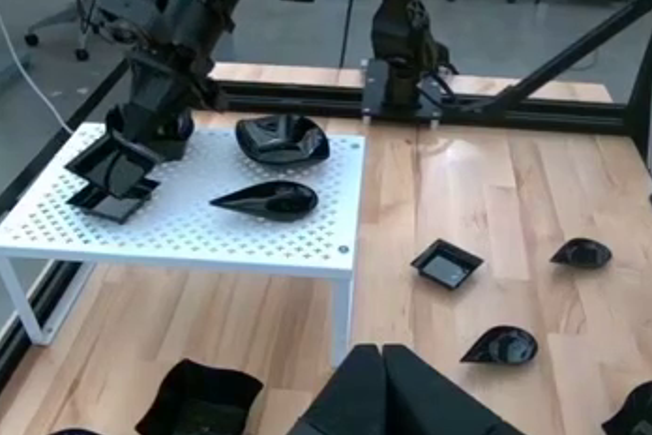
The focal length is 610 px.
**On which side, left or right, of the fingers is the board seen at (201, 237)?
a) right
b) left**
b)

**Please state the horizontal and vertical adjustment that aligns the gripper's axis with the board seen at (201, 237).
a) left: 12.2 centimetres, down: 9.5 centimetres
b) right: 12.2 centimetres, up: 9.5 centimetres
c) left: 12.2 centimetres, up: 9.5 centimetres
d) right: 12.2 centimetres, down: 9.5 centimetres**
a)

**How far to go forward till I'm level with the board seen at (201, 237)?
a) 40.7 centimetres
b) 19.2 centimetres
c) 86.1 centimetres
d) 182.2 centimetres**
a)

